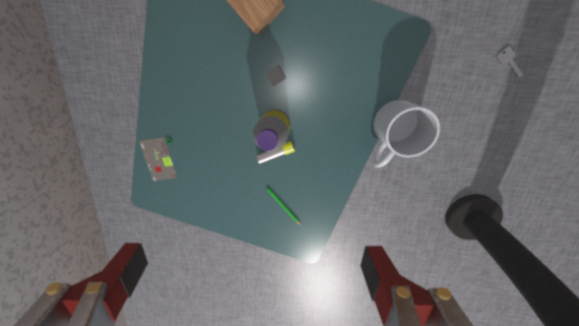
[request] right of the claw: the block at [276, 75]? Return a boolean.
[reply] true
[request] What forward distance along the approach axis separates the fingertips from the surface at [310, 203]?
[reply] about 14.1 inches
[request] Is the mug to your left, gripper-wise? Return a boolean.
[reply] false
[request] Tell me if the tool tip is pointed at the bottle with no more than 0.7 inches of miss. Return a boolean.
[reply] false
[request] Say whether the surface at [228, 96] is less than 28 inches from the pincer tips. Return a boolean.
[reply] true
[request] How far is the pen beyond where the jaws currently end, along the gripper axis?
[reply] about 14.1 inches
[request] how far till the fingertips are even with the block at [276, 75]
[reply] about 14.6 inches
